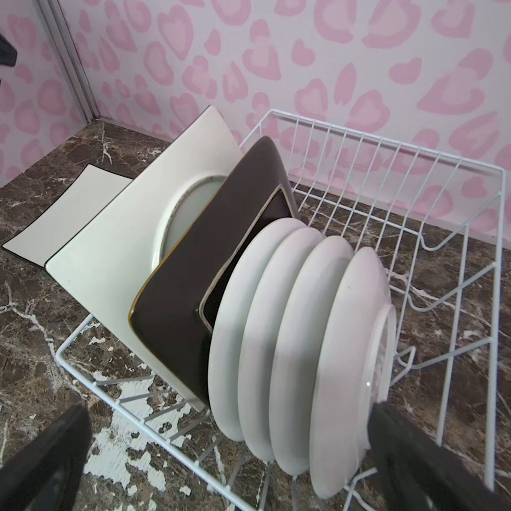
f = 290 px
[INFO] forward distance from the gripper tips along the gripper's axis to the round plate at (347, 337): 9cm
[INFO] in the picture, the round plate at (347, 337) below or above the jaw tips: Above
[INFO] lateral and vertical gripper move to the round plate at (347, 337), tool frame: Right 8cm and down 4cm
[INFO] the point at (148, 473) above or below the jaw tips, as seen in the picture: Below
